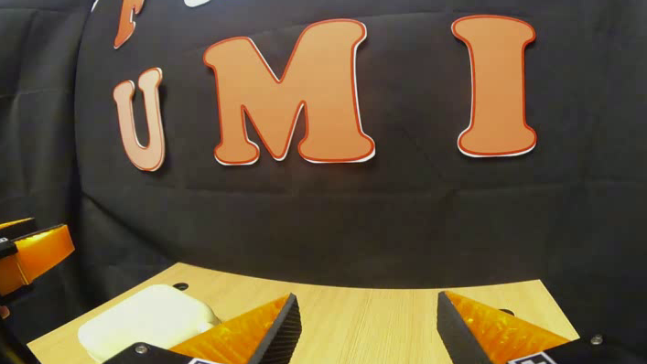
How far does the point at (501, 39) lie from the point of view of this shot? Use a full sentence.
Seen from the camera, the point at (501, 39) lies at a depth of 40 cm.
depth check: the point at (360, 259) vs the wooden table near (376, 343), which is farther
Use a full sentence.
Seen from the camera, of the point at (360, 259) and the wooden table near (376, 343) the further one is the point at (360, 259).
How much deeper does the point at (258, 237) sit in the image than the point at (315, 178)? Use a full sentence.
Measured from the camera, the point at (258, 237) sits behind the point at (315, 178) by 11 cm.
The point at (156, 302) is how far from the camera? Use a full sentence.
Along the camera's viewing axis, the point at (156, 302) is 44 cm out.
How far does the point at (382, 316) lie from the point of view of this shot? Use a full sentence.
The distance between the camera and the point at (382, 316) comes out to 55 cm.
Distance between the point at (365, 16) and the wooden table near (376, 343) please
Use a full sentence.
The real-world distance between the point at (365, 16) and the wooden table near (376, 343) is approximately 69 cm.
